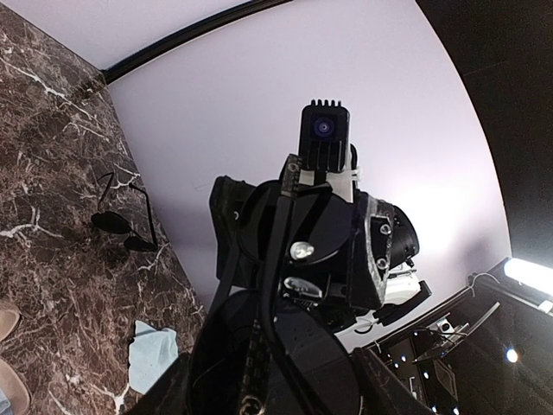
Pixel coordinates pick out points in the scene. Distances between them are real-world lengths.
The point at x=387, y=105 lies at a distance from the point at x=295, y=88 of about 25.2 centimeters.
The estimated depth of the point at x=387, y=105 from the camera is 72.4 centimeters.
The camera is separated from the point at x=281, y=302 by 9.7 centimeters.
The point at x=195, y=335 appears at a camera distance of 55.5 centimeters.
The range from the camera to the point at x=225, y=86 is 72.1 centimeters.
Checking the point at x=97, y=331 against the point at x=32, y=283, the farther from the camera turns out to be the point at x=97, y=331.
In camera coordinates, the point at x=295, y=88 has a depth of 72.2 centimeters.
